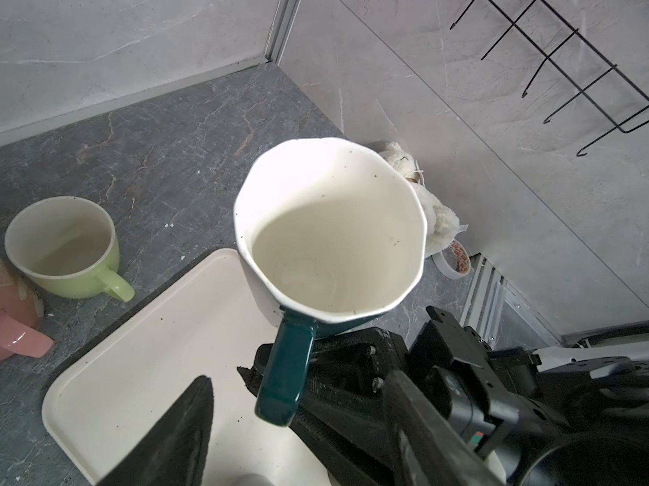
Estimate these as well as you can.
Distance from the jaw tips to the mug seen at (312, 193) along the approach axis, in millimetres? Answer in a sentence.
The remaining forward travel before the fingers are even with the mug seen at (312, 193) is 83mm.
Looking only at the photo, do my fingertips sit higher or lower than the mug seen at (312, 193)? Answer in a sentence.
In the photo, the fingertips appear lower than the mug seen at (312, 193).
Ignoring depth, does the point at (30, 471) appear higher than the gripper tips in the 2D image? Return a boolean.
False.
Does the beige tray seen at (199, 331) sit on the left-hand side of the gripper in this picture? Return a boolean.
true
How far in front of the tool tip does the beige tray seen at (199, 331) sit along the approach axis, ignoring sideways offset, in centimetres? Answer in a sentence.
The remaining forward travel before the fingers are even with the beige tray seen at (199, 331) is 21.2cm.
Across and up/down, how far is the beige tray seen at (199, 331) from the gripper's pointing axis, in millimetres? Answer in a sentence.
To center the beige tray seen at (199, 331) on the tool axis, the gripper moves 132mm left and 185mm down.
